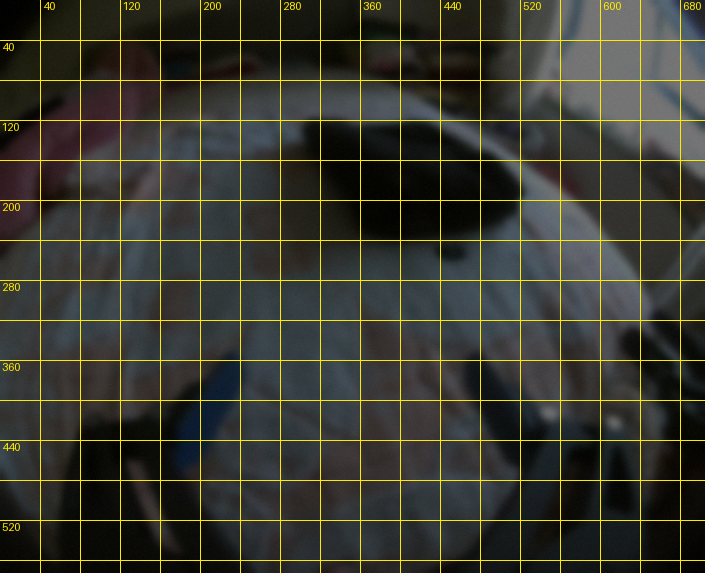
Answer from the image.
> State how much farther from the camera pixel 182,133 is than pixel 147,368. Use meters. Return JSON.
{"value_m": 0.280}
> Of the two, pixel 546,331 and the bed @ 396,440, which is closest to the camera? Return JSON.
{"value": "bed @ 396,440"}
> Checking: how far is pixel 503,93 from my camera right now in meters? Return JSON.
{"value_m": 1.224}
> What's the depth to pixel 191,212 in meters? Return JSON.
{"value_m": 0.243}
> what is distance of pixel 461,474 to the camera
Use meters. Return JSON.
{"value_m": 0.120}
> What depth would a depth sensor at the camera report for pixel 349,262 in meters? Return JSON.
{"value_m": 0.214}
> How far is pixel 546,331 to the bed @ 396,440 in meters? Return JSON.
{"value_m": 0.165}
